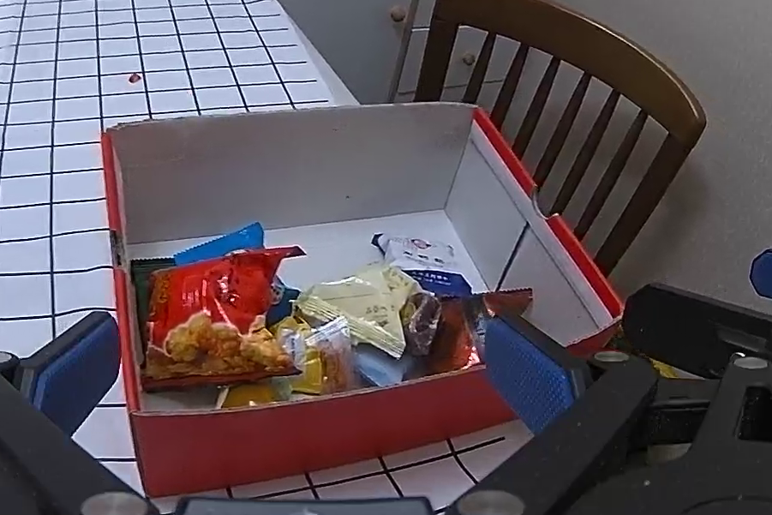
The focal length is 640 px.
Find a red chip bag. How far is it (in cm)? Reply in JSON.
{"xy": [207, 308], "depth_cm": 34.2}
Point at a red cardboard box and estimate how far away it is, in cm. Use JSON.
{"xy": [336, 177], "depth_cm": 48.5}
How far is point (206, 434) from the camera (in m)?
0.276
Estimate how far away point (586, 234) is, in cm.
100.4
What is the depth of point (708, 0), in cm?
82.4
